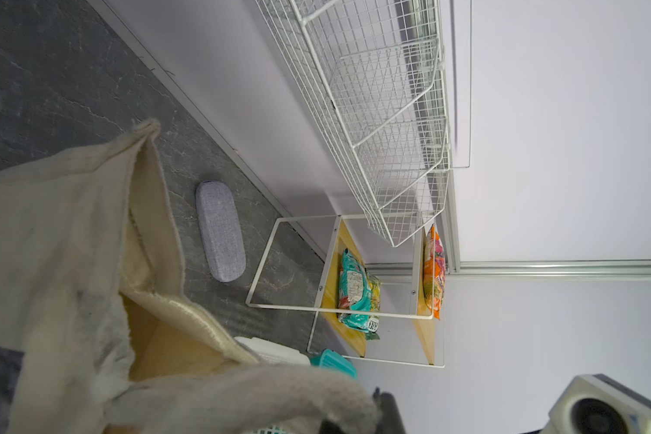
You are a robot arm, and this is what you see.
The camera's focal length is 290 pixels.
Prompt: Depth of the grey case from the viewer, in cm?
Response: ~48.7 cm

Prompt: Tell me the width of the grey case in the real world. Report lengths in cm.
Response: ~6.3 cm

